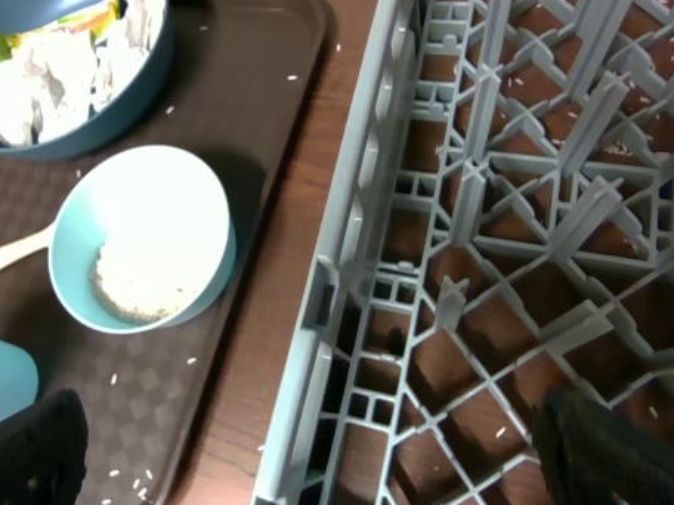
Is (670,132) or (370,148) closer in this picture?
(370,148)

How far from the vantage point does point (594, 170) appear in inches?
11.31

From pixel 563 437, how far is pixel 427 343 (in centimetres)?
19.2

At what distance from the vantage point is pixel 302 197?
0.325 metres

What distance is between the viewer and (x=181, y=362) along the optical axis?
0.982 ft

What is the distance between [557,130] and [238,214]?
0.691 ft

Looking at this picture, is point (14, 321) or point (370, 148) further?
point (14, 321)

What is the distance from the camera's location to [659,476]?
0.066 m

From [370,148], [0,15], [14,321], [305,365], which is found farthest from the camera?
[0,15]

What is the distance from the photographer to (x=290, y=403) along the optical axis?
0.188m

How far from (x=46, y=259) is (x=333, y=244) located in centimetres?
25.2

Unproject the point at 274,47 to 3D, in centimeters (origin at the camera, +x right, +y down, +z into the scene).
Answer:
(-4.9, -15.8, 36.7)

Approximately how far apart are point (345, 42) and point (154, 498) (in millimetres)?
334

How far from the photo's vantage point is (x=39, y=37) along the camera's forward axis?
372 mm

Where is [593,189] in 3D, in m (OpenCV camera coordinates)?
(0.106, -0.026, 0.207)

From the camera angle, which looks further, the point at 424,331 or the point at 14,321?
the point at 14,321

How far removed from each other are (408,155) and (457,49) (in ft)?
0.268

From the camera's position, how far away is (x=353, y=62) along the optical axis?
35.2 centimetres

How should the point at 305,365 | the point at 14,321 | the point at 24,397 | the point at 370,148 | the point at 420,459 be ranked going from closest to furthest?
the point at 305,365
the point at 370,148
the point at 420,459
the point at 24,397
the point at 14,321

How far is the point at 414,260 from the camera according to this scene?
295 millimetres

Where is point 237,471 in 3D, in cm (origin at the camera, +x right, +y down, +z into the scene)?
(-5.8, 12.8, 27.5)

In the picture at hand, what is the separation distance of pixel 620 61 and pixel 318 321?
24.9cm

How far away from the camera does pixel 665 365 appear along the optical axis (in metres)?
0.241
